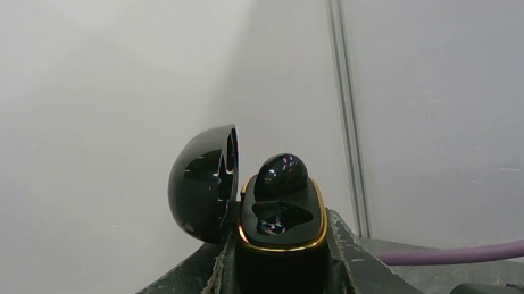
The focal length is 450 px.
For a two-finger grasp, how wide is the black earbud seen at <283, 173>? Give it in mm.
about 17 millimeters
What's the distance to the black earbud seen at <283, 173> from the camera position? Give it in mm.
about 137 millimeters
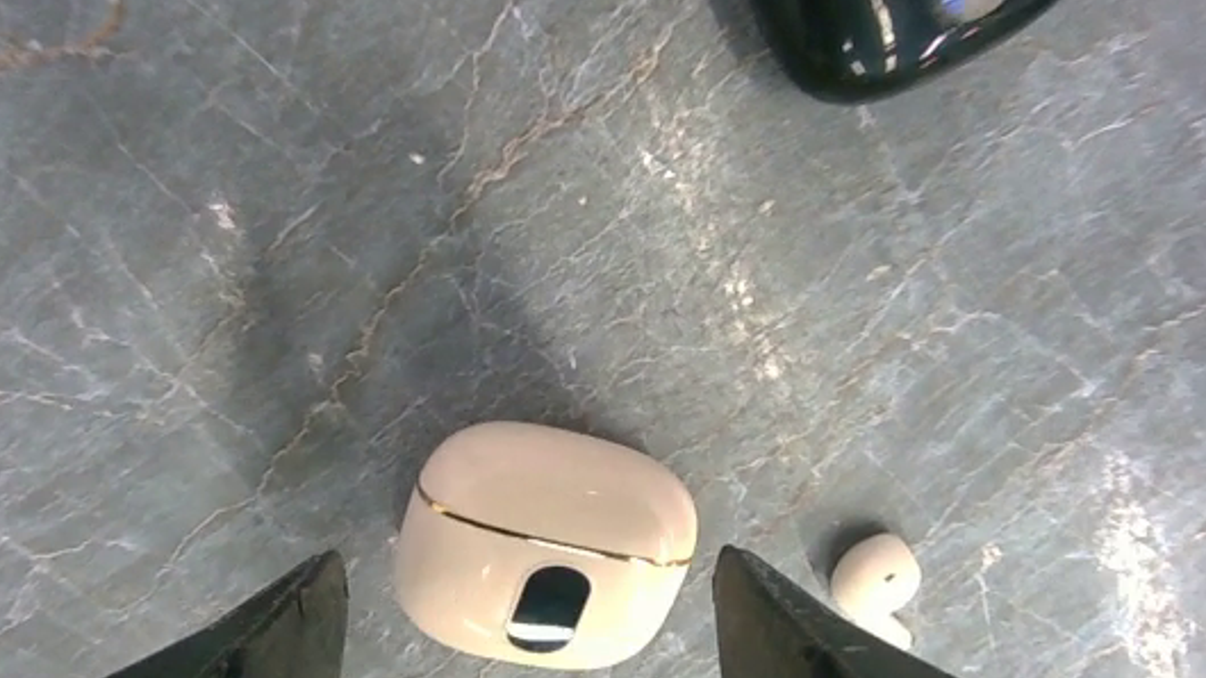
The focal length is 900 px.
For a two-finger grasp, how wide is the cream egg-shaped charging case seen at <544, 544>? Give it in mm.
about 51 millimeters
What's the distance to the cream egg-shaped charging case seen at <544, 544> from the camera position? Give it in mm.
about 154 millimeters
